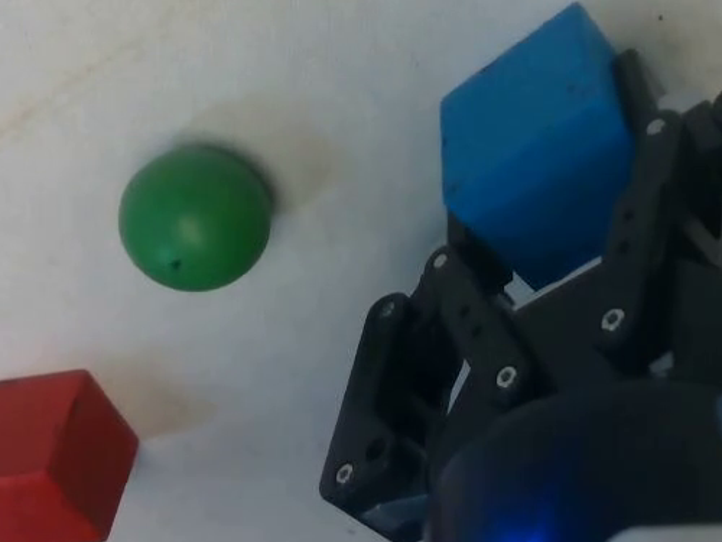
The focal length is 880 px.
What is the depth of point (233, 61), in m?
0.254
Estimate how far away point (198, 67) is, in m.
0.256
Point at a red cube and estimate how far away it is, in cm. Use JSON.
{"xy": [64, 447], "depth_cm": 32.5}
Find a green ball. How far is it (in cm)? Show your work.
Position in the image: (195, 208)
Endpoints: (121, 210), (269, 226)
Apparent size = sqrt((269 - 121)^2 + (226 - 210)^2) = 149 px
Real size: about 4.1 cm
Depth = focal length * real size / apparent size = 880 * 4.1 / 149 = 24.2 cm
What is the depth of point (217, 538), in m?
0.433
